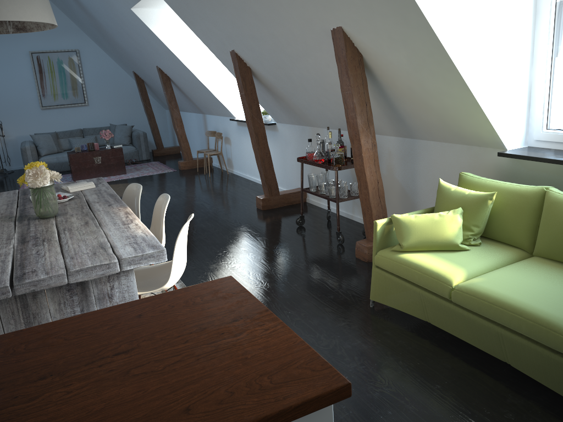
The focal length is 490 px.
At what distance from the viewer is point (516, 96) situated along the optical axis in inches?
130

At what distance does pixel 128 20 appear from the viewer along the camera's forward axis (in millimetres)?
7256

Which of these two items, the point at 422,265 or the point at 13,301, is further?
the point at 422,265

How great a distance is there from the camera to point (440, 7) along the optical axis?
2.86 meters

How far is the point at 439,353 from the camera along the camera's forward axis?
2736mm

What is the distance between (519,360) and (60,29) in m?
10.9

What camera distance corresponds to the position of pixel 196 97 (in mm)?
8475

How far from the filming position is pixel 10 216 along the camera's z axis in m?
3.26

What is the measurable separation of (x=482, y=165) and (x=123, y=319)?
299 centimetres

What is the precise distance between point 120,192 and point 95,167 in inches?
63.4

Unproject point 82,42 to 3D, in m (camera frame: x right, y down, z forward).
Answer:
(-4.33, -3.68, 10.61)

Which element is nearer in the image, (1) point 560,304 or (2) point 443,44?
(1) point 560,304

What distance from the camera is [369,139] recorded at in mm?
3825

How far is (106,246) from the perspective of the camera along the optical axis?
250cm

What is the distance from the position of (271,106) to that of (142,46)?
3.28m

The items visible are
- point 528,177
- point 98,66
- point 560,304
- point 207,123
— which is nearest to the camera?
point 560,304

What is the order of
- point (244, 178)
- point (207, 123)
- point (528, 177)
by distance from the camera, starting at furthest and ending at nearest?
point (207, 123), point (244, 178), point (528, 177)

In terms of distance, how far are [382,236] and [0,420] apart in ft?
8.31

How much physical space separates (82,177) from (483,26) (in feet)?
24.4

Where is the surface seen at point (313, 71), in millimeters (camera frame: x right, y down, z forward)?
(292, -1271, 4429)

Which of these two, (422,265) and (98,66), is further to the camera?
(98,66)

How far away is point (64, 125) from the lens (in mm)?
10796

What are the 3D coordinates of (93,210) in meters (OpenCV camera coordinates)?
(-1.26, 0.00, 3.26)
